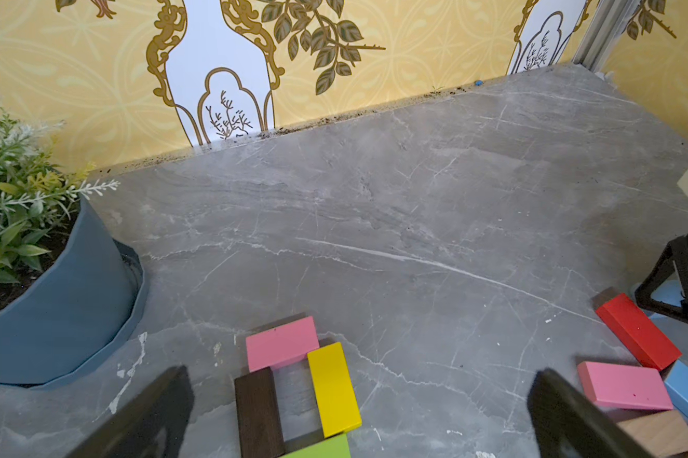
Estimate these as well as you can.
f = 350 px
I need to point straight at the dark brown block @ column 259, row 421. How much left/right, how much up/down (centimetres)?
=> Left: 7.2cm, down: 17.9cm.
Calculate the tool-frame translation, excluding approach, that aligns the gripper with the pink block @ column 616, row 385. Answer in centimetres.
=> Right: 21.3cm, down: 17.3cm.
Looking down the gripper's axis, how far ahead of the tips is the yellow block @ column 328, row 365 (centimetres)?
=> 13.4cm.
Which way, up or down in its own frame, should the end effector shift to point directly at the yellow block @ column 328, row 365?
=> Down.
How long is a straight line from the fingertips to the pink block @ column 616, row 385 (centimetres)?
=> 30.1cm.
